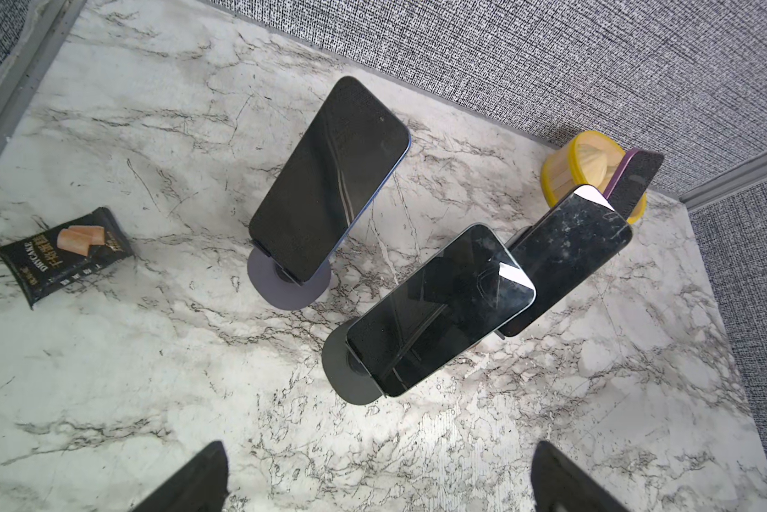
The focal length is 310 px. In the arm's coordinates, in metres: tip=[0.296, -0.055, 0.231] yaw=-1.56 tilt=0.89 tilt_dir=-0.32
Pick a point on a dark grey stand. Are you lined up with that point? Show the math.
Dark grey stand: pixel (354, 385)
Spot straight below the gripper: (286, 421)
Gap right in the picture ≈ 0.063 m
Gap up in the picture ≈ 0.030 m
Picture right, in the arm's axes = (cos(yaw), sin(yaw)) = (cos(-1.56), sin(-1.56)) = (0.011, -1.000)
Picture up, in the arm's axes = (-sin(yaw), cos(yaw)) = (1.000, 0.011)
Move = gap right × picture right + gap up × picture up = 0.063 × (0.011, -1.000) + 0.030 × (1.000, 0.011) = (0.031, -0.063) m
Target = tip + move = (0.296, -0.055) + (0.031, -0.063) = (0.327, -0.118) m
Distance to move = √(0.031² + (-0.063)²) = 0.070 m
Lined up (within 0.02 m)? 0.070 ≥ 0.02, so no
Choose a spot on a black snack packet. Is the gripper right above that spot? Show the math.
Black snack packet: pixel (48, 261)
Spot straight below the gripper: (286, 421)
Gap right in the picture ≈ -0.196 m
Gap up in the picture ≈ 0.113 m
Picture right, in the arm's axes = (cos(yaw), sin(yaw)) = (cos(-1.56), sin(-1.56)) = (0.011, -1.000)
Picture up, in the arm's axes = (-sin(yaw), cos(yaw)) = (1.000, 0.011)
Move = gap right × picture right + gap up × picture up = -0.196 × (0.011, -1.000) + 0.113 × (1.000, 0.011) = (0.111, 0.197) m
Target = tip + move = (0.296, -0.055) + (0.111, 0.197) = (0.407, 0.142) m
Distance to move = √(0.111² + 0.197²) = 0.226 m
Lined up (within 0.02 m)? 0.226 ≥ 0.02, so no
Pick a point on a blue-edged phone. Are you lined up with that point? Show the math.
Blue-edged phone: pixel (354, 144)
Spot straight below the gripper: (286, 421)
Gap right in the picture ≈ 0.014 m
Gap up in the picture ≈ 0.184 m
Picture right, in the arm's axes = (cos(yaw), sin(yaw)) = (cos(-1.56), sin(-1.56)) = (0.011, -1.000)
Picture up, in the arm's axes = (-sin(yaw), cos(yaw)) = (1.000, 0.011)
Move = gap right × picture right + gap up × picture up = 0.014 × (0.011, -1.000) + 0.184 × (1.000, 0.011) = (0.184, -0.012) m
Target = tip + move = (0.296, -0.055) + (0.184, -0.012) = (0.480, -0.067) m
Distance to move = √(0.184² + (-0.012)²) = 0.184 m
Lined up (within 0.02 m)? 0.184 ≥ 0.02, so no
